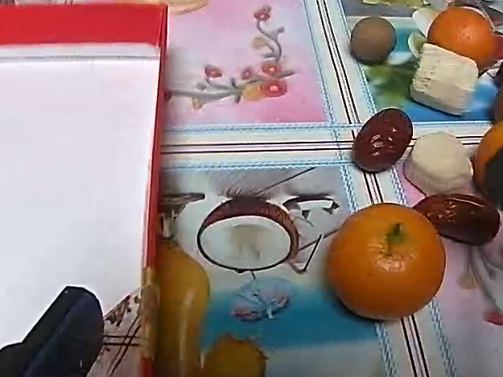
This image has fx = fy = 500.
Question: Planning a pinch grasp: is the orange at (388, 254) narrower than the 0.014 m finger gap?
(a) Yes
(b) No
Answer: b

